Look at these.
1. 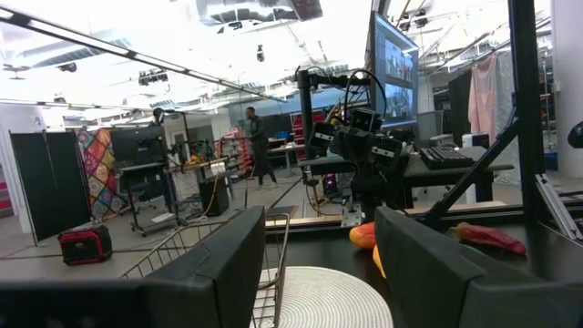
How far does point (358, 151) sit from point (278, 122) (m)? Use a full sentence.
The estimated distance from point (358, 151) to point (278, 122) is 4.289 metres.

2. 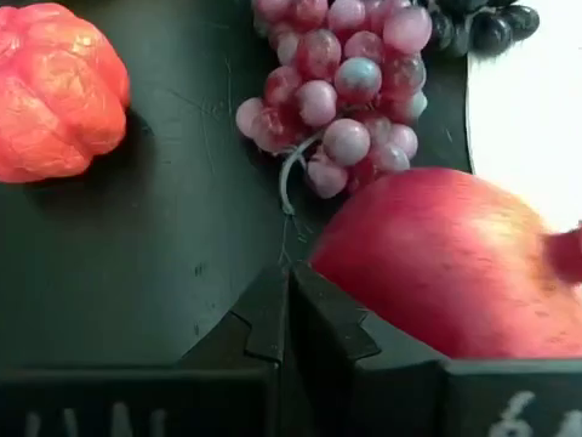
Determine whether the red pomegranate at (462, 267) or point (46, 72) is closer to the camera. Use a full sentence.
For the red pomegranate at (462, 267) versus point (46, 72), closer to the camera is the red pomegranate at (462, 267).

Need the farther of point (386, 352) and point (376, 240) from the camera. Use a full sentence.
Comparing point (376, 240) and point (386, 352), the more distant object is point (376, 240).

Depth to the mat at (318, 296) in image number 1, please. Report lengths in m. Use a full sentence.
The mat at (318, 296) in image number 1 has a depth from the camera of 0.407 metres.

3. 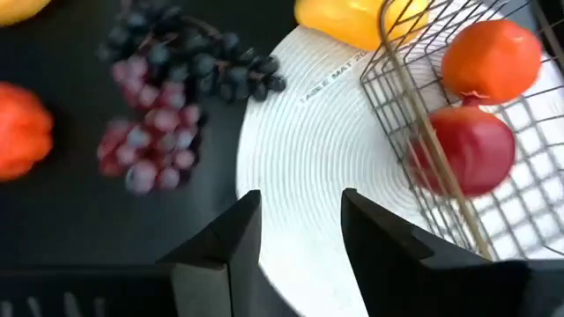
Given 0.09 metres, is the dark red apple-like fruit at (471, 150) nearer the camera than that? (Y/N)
N

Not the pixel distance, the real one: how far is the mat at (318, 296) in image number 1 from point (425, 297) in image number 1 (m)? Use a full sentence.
Taking depth into account, the mat at (318, 296) in image number 1 and point (425, 297) in image number 1 are 0.367 metres apart.

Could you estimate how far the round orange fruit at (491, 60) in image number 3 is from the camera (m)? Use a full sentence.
The camera sees the round orange fruit at (491, 60) in image number 3 at a depth of 0.232 metres.

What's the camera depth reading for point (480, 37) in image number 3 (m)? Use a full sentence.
By my estimate, point (480, 37) in image number 3 is 0.236 metres from the camera.

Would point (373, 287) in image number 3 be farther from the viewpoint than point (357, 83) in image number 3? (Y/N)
N

